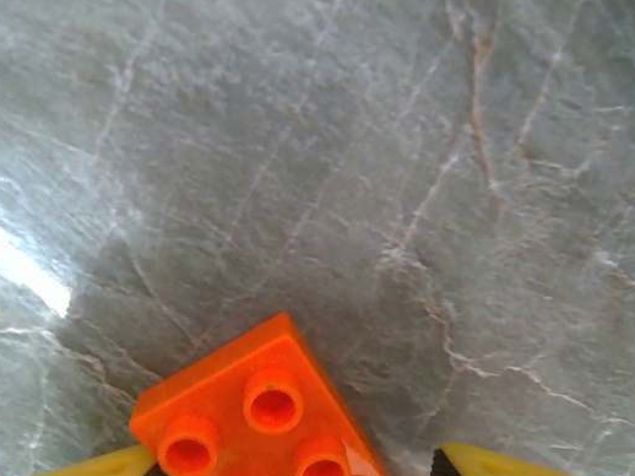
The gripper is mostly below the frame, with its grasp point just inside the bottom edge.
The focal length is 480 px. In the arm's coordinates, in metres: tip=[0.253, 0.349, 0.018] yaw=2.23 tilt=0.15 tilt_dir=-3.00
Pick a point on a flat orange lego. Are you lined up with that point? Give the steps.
Flat orange lego: pixel (273, 466)
Spot straight below the gripper: (304, 464)
Gap right in the image ≈ -0.006 m
Gap up in the image ≈ 0.007 m
Image right, in the arm's axes = (cos(yaw), sin(yaw)) = (cos(2.23), sin(2.23)) = (-0.612, 0.790)
Image up, in the arm's axes = (-sin(yaw), cos(yaw)) = (-0.790, -0.612)
Move = gap right × image right + gap up × image up = -0.006 × (-0.612, 0.790) + 0.007 × (-0.790, -0.612) = (-0.002, -0.009) m
Target = tip + move = (0.253, 0.349) + (-0.002, -0.009) = (0.251, 0.340) m
Length of the move = √((-0.002)² + (-0.009)²) = 0.009 m
Lined up (within 0.02 m)? 0.009 < 0.02, so yes
